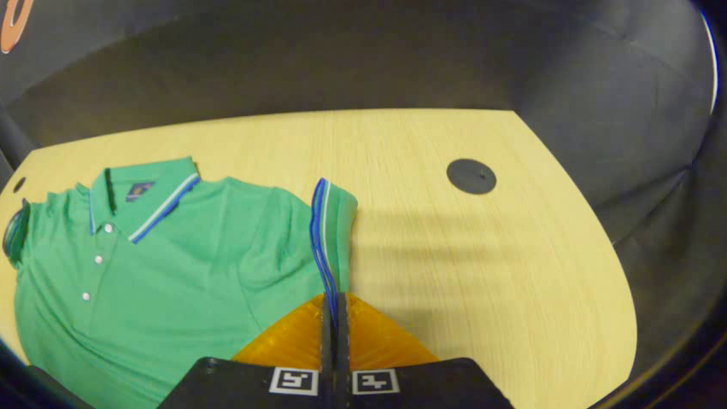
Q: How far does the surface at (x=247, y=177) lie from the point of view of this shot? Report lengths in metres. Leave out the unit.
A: 0.260
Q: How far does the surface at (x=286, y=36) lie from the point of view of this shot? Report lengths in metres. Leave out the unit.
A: 0.226
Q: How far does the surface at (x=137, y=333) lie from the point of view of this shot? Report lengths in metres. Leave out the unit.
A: 0.132
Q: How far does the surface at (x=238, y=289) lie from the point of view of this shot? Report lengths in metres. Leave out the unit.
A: 0.182
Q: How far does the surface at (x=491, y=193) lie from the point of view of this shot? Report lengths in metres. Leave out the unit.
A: 0.254
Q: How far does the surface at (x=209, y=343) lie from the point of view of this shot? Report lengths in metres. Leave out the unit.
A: 0.146
